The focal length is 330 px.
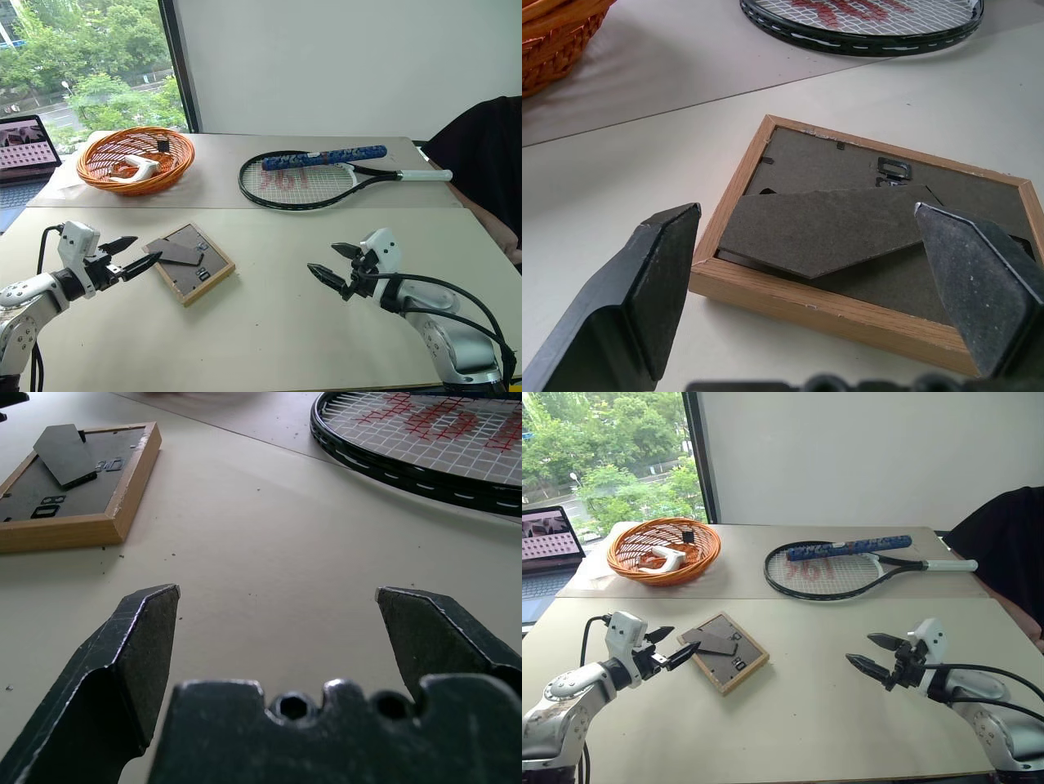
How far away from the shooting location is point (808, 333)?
0.139 m

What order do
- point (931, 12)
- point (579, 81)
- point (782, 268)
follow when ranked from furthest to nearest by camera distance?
point (931, 12) → point (579, 81) → point (782, 268)

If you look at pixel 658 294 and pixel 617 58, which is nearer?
pixel 658 294

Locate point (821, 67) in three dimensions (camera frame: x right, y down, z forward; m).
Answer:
(0.035, -0.118, 0.297)

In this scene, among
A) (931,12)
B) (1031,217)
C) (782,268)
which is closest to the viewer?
(782,268)

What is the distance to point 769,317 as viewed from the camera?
0.142 metres

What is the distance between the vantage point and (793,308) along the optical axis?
131 mm

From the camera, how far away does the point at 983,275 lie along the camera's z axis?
0.236 feet

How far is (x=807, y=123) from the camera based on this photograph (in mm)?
213

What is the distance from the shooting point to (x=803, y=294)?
130 millimetres

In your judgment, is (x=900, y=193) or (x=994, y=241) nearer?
(x=994, y=241)

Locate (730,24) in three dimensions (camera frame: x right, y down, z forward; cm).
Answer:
(-5.5, -17.9, 33.6)

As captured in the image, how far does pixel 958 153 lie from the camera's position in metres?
0.227

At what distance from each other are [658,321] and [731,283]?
0.204 feet

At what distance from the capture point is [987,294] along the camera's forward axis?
7.0 centimetres

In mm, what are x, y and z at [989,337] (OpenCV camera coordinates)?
(45, 31, 69)

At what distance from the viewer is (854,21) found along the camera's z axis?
1.071 ft

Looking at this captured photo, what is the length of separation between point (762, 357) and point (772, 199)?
0.224 feet

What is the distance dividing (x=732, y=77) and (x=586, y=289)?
0.797 feet

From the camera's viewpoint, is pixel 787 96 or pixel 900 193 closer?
pixel 900 193

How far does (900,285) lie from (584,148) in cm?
20.8

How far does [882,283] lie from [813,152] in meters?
0.088
